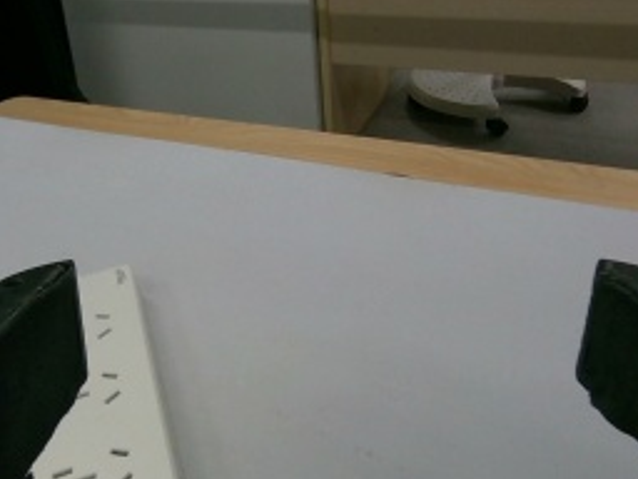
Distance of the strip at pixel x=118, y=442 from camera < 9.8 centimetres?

Nope.

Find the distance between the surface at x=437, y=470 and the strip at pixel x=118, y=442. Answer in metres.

About 0.134 metres.

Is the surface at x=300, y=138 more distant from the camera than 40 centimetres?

Yep.

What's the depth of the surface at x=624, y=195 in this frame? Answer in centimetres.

About 42.1 centimetres.

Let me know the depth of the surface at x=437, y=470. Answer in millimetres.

About 231 millimetres.

